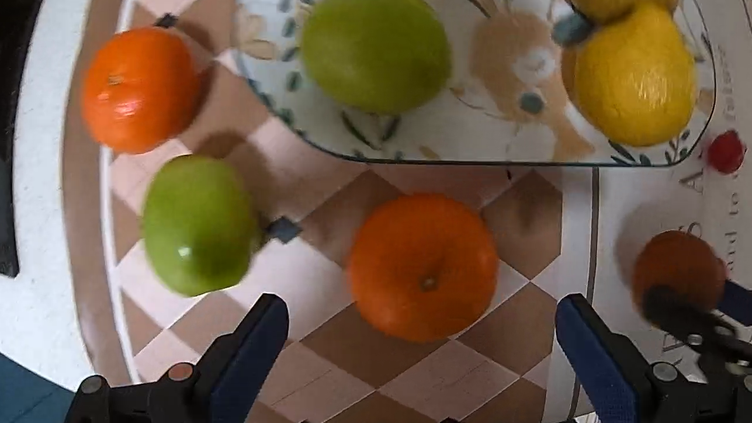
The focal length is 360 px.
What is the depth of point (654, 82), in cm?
11.8
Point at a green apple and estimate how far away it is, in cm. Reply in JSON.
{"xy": [375, 47], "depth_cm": 11.5}
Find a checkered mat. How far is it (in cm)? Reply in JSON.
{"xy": [416, 388], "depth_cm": 17.7}
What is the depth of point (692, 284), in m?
0.13
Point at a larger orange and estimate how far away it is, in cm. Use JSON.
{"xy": [424, 265], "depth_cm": 12.9}
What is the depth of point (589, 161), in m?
0.15
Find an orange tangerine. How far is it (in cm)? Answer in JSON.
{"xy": [139, 89], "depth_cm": 11.6}
